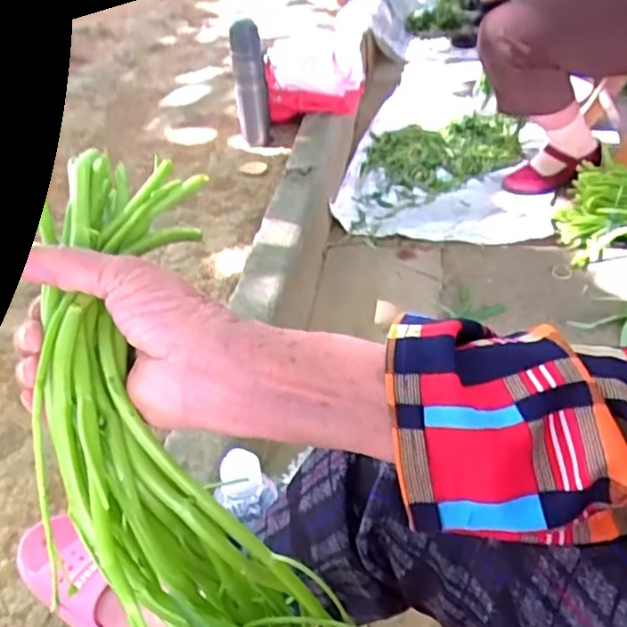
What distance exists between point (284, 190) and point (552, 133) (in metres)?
0.569

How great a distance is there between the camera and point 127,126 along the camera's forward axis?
161.3 centimetres

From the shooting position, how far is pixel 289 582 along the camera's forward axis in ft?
1.002

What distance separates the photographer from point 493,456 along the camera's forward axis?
0.253m

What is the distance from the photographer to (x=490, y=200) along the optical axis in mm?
1313

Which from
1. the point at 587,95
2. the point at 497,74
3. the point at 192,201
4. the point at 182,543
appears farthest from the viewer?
the point at 587,95

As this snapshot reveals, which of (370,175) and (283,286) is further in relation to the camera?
(370,175)

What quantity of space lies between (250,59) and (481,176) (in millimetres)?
567

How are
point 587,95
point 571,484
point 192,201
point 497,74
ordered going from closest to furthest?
1. point 571,484
2. point 497,74
3. point 192,201
4. point 587,95

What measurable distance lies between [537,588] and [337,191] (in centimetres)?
112.7

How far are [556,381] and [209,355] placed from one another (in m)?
0.144

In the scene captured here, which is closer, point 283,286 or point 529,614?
point 529,614

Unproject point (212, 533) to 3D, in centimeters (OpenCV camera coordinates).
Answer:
(-4.6, 10.1, 28.3)

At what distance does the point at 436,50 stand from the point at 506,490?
2.009 meters

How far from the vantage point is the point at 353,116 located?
5.106 ft

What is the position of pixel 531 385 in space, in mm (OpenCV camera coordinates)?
(91, 30, 257)

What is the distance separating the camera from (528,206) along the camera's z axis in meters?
1.288

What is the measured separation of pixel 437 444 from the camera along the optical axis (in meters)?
0.256

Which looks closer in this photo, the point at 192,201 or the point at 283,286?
the point at 283,286

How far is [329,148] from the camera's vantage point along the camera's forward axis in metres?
1.395

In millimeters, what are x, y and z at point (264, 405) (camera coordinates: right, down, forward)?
(-21, 39, 262)

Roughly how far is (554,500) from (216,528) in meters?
0.150

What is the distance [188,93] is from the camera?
169.4 centimetres
